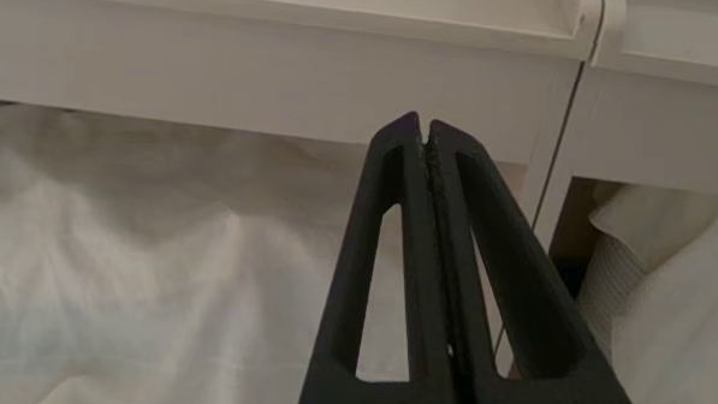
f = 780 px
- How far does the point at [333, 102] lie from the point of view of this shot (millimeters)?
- approximately 551 millimeters
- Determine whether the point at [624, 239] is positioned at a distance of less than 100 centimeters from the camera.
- yes
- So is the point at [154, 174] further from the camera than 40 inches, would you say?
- no
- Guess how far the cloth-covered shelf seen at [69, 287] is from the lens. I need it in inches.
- approximately 31.1 inches
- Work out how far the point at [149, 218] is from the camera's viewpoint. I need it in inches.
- approximately 30.5 inches
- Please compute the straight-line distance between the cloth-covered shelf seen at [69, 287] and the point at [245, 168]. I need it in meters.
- approximately 0.212 meters
